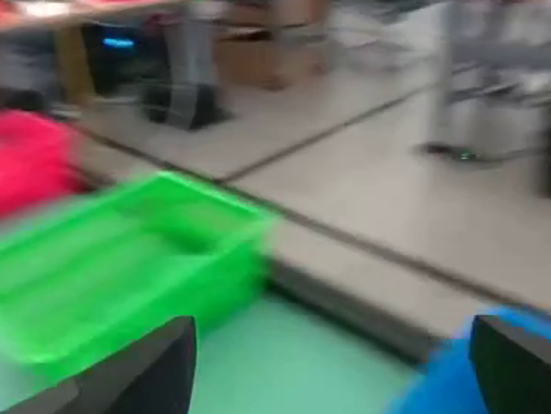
Does the green bin at (142,257) appear on the left or right relative to the tool tip? left
would 16cm of forward travel leave the gripper short of the green bin at (142,257)
Yes or no? Yes
